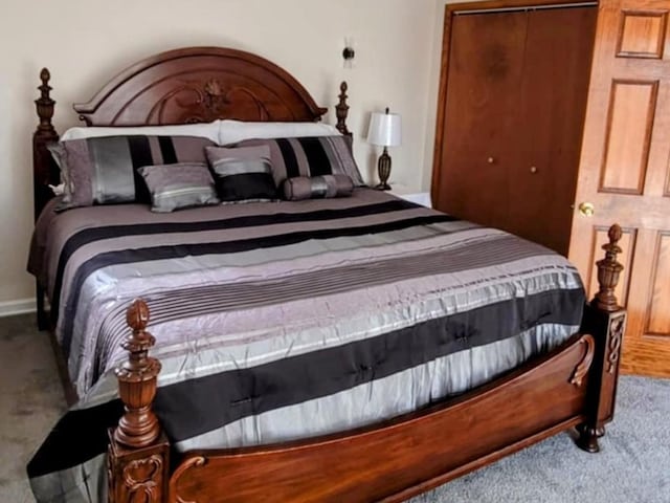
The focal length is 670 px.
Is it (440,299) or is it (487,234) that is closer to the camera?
(440,299)

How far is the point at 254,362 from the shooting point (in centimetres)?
175

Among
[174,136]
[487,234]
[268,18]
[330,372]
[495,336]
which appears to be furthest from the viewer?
[268,18]

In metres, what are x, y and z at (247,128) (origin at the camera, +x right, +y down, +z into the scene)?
(-0.49, -0.69, 3.73)

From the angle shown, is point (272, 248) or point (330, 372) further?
point (272, 248)

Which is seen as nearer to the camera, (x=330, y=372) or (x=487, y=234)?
(x=330, y=372)

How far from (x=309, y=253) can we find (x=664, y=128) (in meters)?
1.77

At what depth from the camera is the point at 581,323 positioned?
100 inches

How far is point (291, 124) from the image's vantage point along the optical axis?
393 centimetres

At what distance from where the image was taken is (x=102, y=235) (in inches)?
104

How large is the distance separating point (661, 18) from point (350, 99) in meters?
2.08

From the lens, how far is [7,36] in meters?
3.37

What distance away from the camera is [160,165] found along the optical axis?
3.25m

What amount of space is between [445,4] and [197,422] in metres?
3.76

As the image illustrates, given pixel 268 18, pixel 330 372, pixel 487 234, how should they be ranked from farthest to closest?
pixel 268 18 > pixel 487 234 > pixel 330 372

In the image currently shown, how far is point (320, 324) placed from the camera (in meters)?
1.90

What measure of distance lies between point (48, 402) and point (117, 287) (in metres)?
1.03

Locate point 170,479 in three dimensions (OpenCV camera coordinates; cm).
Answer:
(-39, 54, 158)

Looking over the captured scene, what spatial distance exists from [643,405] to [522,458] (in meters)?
0.83

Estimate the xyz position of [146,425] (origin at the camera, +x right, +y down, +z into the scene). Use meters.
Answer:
(-0.43, 0.39, 1.51)

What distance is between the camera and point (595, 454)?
259cm

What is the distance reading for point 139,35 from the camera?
146 inches

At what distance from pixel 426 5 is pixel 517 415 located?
3235mm
